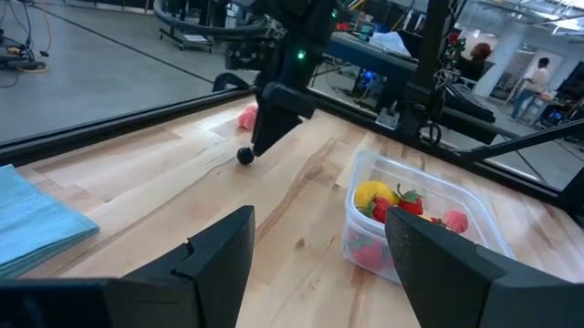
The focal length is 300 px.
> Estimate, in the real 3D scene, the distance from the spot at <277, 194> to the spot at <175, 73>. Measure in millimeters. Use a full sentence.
The direct distance between the spot at <277, 194> and the spot at <175, 73> works out to 2914 mm.
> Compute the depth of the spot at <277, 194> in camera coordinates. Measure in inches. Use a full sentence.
The range from the camera to the spot at <277, 194> is 15.7 in.
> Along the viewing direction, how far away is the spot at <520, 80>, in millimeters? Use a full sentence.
The camera sees the spot at <520, 80> at a depth of 3852 mm.
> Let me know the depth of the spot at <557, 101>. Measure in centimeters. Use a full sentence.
The camera sees the spot at <557, 101> at a depth of 366.4 cm.
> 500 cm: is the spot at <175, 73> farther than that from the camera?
Nope.
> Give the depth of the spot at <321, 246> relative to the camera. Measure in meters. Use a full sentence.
Looking through the camera, the spot at <321, 246> is about 0.335 m away.
